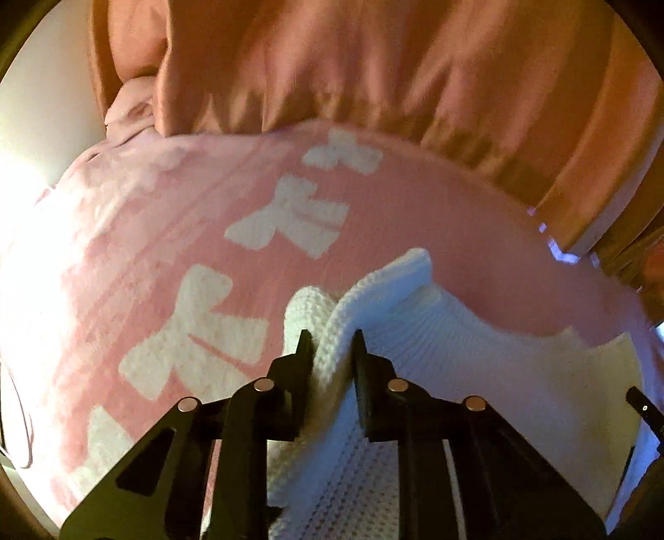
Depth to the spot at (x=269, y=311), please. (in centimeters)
18.6 centimeters

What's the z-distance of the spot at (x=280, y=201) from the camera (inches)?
10.0 inches

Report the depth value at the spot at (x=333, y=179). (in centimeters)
28.8 centimeters

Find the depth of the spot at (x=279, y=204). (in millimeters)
251 millimeters

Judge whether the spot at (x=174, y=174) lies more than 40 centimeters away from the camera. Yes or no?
no

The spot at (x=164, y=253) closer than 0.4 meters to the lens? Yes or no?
yes

